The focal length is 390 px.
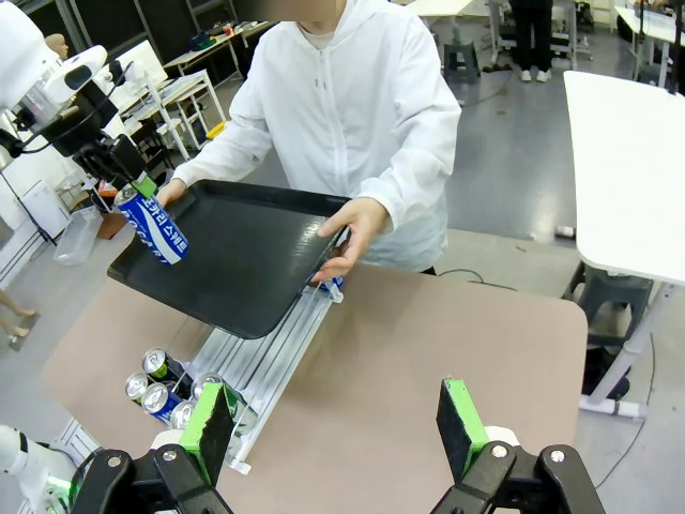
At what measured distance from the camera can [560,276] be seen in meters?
1.677

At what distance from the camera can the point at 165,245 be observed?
53.4 centimetres

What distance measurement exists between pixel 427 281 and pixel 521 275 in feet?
3.994

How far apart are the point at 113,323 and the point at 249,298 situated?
573 mm

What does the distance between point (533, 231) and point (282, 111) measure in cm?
164.4

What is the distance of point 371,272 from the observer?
2.560 ft

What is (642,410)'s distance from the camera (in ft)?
3.683

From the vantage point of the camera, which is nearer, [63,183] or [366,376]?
[366,376]

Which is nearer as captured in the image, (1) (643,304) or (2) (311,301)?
(2) (311,301)

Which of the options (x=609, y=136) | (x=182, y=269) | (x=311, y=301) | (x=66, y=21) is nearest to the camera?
(x=182, y=269)

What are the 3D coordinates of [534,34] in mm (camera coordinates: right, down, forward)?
(1724, -2100, 2786)

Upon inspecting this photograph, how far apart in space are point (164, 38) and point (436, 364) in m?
5.016

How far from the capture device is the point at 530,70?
10.416ft

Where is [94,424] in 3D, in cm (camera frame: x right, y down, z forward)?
(-53.6, 33.8, 67.2)

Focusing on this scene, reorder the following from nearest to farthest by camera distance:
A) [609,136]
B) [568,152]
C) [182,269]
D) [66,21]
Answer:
[182,269] < [609,136] < [568,152] < [66,21]

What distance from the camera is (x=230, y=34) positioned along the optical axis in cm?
375.1

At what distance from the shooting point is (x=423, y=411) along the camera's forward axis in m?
0.565

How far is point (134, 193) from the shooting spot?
46.5 cm

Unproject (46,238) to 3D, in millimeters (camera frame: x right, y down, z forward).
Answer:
(-3108, -304, 3238)

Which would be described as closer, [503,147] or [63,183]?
[503,147]

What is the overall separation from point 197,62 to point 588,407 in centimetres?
513.5

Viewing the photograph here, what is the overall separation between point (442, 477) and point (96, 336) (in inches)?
34.11

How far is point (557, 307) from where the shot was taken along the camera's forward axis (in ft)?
2.043
